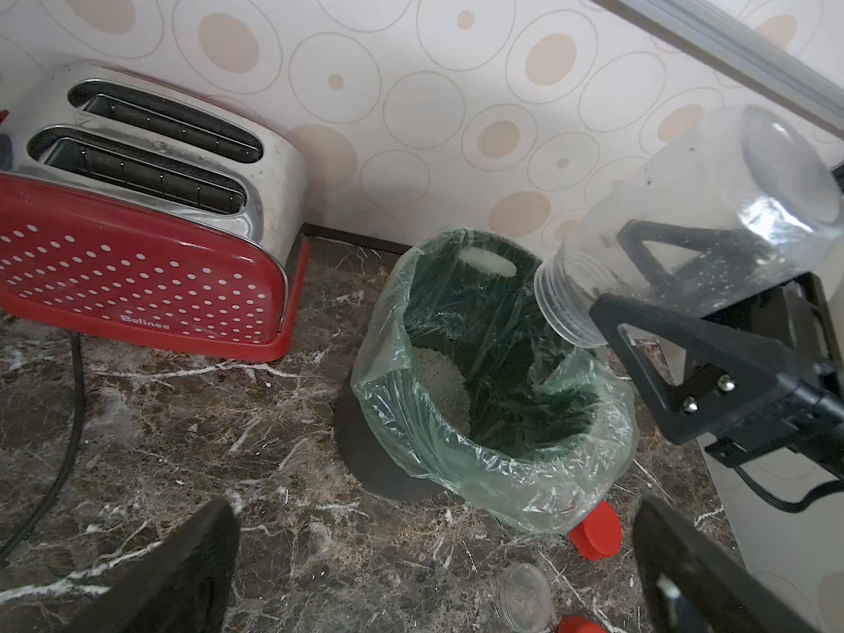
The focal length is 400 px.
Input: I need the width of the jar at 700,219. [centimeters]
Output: 6.9
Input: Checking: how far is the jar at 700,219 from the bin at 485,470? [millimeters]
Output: 188
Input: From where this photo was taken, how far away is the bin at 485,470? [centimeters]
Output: 26.5
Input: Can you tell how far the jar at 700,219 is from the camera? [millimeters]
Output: 159
